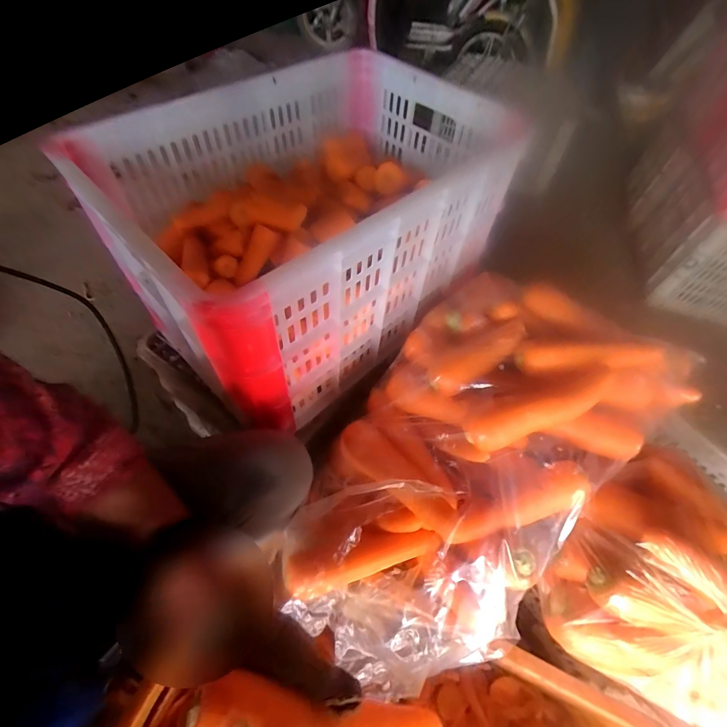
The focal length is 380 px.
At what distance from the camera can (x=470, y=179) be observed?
44.9cm

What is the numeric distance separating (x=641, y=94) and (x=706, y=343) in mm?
892

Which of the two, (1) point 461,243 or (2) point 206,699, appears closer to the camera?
(2) point 206,699

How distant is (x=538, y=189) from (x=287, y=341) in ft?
5.32

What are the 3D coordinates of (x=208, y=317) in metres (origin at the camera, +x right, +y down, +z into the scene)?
(-0.123, -0.037, 0.298)

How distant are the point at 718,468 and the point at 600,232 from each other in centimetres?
83.7

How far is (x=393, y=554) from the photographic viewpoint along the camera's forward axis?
0.43 meters

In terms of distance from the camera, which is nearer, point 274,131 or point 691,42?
point 274,131

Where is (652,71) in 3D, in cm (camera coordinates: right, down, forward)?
(96.5, -97.4, 125.3)

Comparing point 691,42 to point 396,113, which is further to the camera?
point 691,42

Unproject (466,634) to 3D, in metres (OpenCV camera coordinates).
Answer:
(0.101, 0.265, 0.368)

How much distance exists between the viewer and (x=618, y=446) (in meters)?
0.41

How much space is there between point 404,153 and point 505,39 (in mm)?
1465

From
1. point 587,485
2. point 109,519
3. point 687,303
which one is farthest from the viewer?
point 687,303

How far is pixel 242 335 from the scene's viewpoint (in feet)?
1.08

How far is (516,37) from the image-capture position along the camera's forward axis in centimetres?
151.5

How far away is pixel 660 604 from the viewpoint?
1.075ft

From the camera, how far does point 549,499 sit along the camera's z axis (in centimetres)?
38.7

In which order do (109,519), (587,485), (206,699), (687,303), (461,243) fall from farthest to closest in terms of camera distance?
(687,303) > (461,243) > (587,485) > (109,519) > (206,699)

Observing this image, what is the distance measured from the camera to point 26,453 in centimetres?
24.7

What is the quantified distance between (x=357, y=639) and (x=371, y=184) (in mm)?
605

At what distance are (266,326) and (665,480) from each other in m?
0.43

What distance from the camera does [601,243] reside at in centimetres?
119.5
